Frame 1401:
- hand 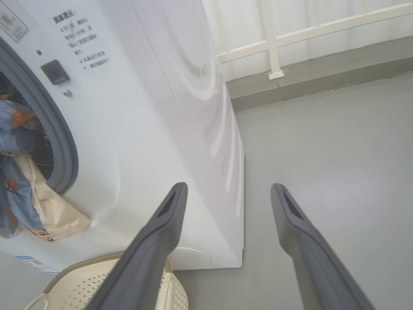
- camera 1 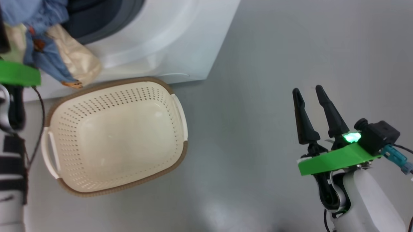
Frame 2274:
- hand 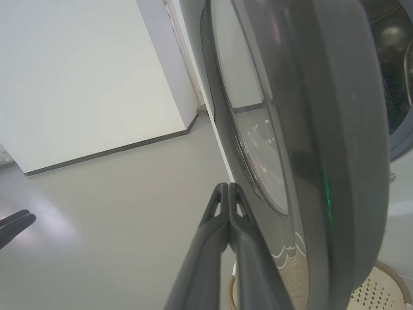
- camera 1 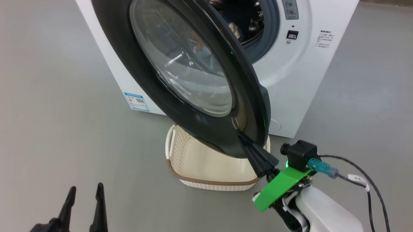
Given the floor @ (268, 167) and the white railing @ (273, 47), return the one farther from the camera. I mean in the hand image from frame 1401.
The white railing sits farther back.

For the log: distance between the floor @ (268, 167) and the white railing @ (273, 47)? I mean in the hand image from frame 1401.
I'd say 631 mm.

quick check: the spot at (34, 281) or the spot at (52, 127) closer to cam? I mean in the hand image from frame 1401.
The spot at (52, 127) sits closer.

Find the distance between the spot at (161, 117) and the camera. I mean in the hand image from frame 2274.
Somewhere near 1798 mm.

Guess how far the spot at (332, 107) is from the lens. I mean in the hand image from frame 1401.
The depth is 844 mm.

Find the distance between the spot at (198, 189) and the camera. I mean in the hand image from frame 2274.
Approximately 1059 mm.

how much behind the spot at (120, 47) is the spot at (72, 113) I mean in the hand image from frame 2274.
Approximately 255 mm.

